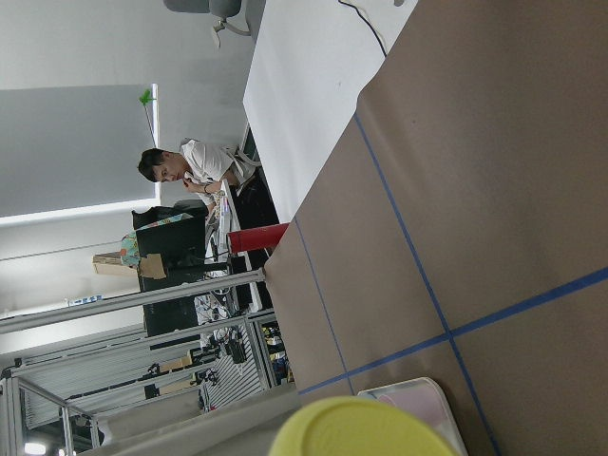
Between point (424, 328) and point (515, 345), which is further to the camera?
point (424, 328)

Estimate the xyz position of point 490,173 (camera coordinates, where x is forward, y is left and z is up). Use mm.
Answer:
(513, -217, 62)

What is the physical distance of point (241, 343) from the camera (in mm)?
2051

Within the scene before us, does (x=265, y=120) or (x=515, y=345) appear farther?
(x=265, y=120)

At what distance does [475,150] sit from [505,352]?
24.9 cm

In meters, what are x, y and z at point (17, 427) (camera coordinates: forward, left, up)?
(1.528, 1.007, -0.706)

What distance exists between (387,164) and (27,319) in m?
1.061

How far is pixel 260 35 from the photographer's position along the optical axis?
1.417m

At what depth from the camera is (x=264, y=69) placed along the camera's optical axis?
56.68 inches

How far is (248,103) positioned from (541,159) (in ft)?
4.380

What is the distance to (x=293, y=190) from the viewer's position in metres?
1.376

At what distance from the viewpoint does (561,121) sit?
0.422 m

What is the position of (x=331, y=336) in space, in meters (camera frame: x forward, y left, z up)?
(1.022, -0.060, -0.257)

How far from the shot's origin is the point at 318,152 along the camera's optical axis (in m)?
1.165

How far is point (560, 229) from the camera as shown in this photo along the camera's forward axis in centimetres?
44.1

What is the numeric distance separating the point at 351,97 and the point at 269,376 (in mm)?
1326

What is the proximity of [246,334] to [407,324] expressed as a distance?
1351 mm

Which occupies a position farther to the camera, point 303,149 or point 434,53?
point 303,149

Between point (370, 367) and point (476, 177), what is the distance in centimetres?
47.7

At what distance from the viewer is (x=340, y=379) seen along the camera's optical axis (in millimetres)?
1010

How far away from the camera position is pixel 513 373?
0.528 meters

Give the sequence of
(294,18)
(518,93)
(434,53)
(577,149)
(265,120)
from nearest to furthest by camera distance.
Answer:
(577,149), (518,93), (434,53), (294,18), (265,120)

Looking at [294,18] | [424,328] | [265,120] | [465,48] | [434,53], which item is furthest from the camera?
[265,120]
